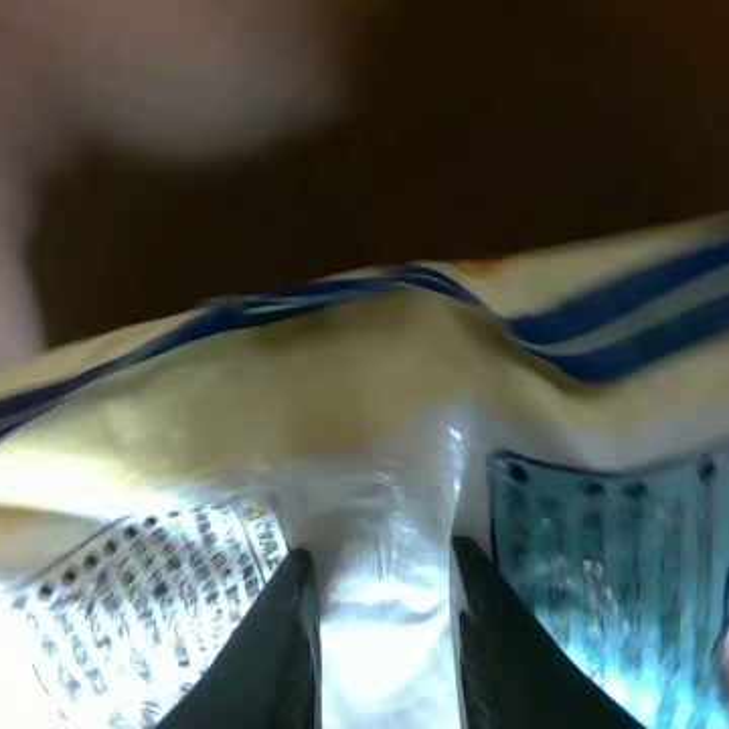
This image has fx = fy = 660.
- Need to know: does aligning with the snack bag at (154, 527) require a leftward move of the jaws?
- Yes
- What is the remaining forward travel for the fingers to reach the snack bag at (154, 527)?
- 0.8 centimetres
